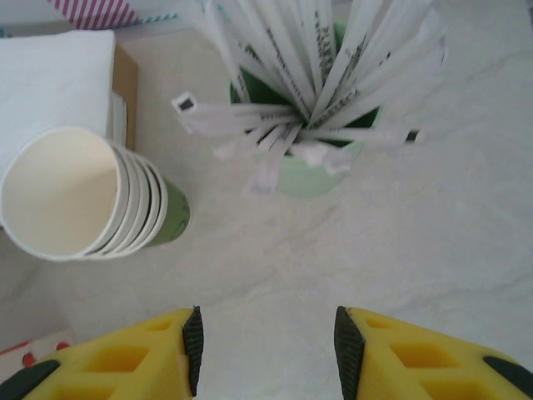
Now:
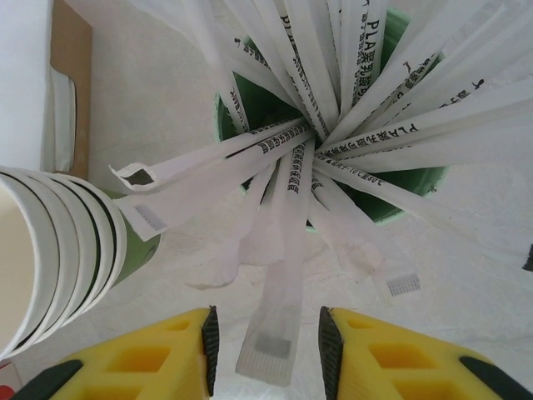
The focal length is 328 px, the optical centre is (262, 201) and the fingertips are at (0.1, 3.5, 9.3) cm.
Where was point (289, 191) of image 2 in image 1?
[278, 138]
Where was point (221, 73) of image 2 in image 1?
[231, 63]
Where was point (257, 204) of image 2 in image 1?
[255, 142]
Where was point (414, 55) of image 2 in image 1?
[350, 44]
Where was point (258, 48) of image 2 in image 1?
[254, 50]
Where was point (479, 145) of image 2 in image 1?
[389, 89]
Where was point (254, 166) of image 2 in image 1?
[255, 124]
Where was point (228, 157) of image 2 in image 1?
[237, 115]
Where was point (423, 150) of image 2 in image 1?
[363, 103]
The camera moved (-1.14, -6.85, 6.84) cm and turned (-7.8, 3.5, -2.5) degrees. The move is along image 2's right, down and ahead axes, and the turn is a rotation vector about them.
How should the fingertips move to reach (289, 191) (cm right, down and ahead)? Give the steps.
Match in image 1: (278, 138)
Lens distortion: small
With the camera's turn undone = (278, 138) rotated by (7.8, -3.5, 2.5) degrees = (262, 91)
Parallax in y = 91 - 191 = -100 px
Pixels from centre = 91 - 201 = -110 px
Depth = (focal length × move down - pixels from centre × move ahead) / parallax = (328 × (-6.85) - (-110) × 6.84) / (-100) = (-2246.8 - (-752.4)) / (-100) = -1494.4 / (-100) = 14.9 cm
Right of the camera = (x - centre x) × depth / focal length = (289 - 262) × 14.9 / 328 = 1.2 cm
Down from the camera = (y - centre y) × depth / focal length = (191 - 201) × 14.9 / 328 = -0.5 cm
From the fingertips = (right, down, depth) - fingertips = (1.2, -0.5, 14.9) - (0.1, 3.5, 9.3) = (1.1, -4.0, 5.6) cm
Would closing now pinch that exact spot? no
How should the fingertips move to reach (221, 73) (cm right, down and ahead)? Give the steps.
Match in image 1: (231, 63)
Lens distortion: small
With the camera's turn undone = (231, 63) rotated by (7.8, -3.5, 2.5) degrees = (215, 4)
Parallax in y = 4 - 73 = -69 px
Pixels from centre = 4 - 201 = -197 px
Depth = (focal length × move down - pixels from centre × move ahead) / parallax = (328 × (-6.85) - (-197) × 6.84) / (-69) = (-2246.8 - (-1347.48)) / (-69) = -899.32 / (-69) = 13.0 cm
Right of the camera = (x - centre x) × depth / focal length = (221 - 262) × 13.0 / 328 = -1.6 cm
Down from the camera = (y - centre y) × depth / focal length = (73 - 201) × 13.0 / 328 = -5.1 cm
From the fingertips = (right, down, depth) - fingertips = (-1.6, -5.1, 13.0) - (0.1, 3.5, 9.3) = (-1.7, -8.6, 3.7) cm
Would closing now pinch that exact spot? no
